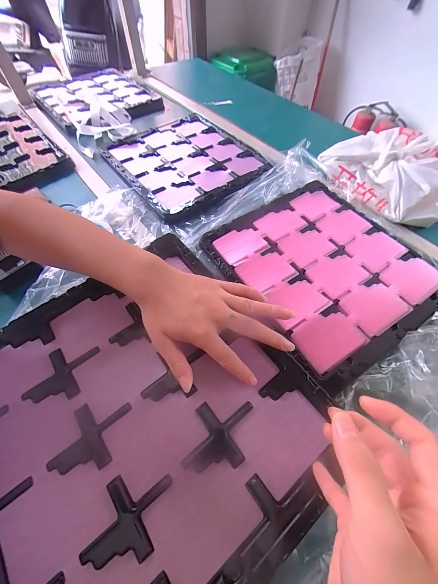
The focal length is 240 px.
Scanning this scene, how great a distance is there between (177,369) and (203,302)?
76 mm

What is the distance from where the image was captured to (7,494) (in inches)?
8.89

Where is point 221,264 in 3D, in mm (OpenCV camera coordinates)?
(5, -53, 473)

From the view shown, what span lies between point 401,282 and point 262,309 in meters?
0.316

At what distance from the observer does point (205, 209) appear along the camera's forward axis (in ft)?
1.820

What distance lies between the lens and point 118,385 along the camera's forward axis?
0.277 meters

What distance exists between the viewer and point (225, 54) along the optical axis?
1448 mm

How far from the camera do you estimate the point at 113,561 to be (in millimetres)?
205

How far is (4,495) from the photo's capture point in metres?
0.225

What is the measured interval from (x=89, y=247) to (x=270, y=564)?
341 mm

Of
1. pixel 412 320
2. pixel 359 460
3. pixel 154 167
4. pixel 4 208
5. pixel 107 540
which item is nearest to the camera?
pixel 359 460

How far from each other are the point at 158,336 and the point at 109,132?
74.0 centimetres

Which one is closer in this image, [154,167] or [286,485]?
[286,485]

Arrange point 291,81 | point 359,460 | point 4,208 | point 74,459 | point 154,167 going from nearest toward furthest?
point 359,460 → point 74,459 → point 4,208 → point 154,167 → point 291,81

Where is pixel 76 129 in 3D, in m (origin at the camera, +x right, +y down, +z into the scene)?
(-0.408, -0.467, 0.691)

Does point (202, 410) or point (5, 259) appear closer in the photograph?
point (202, 410)

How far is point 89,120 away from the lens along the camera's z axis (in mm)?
718

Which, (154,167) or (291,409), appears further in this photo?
(154,167)

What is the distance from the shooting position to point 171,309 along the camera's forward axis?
0.258 meters

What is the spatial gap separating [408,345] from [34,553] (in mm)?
504

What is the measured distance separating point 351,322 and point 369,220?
10.06 inches

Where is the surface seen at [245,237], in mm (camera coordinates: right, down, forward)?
(55, -113, 498)

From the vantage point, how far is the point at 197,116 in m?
0.766
